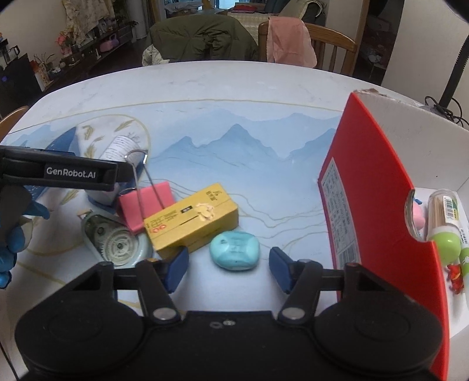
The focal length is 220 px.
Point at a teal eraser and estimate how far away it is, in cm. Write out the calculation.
Position in the image: (234, 253)
Edge pixels: (210, 253), (260, 248)
Size in the image = √((260 − 210)² + (253 − 248)²) = 50 px
Real size ≈ 3.8 cm
Depth = focal length × real size / size in the image = 220 × 3.8 / 50 = 16.7 cm
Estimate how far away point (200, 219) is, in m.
0.164
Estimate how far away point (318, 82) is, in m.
0.360
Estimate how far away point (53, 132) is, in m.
0.303
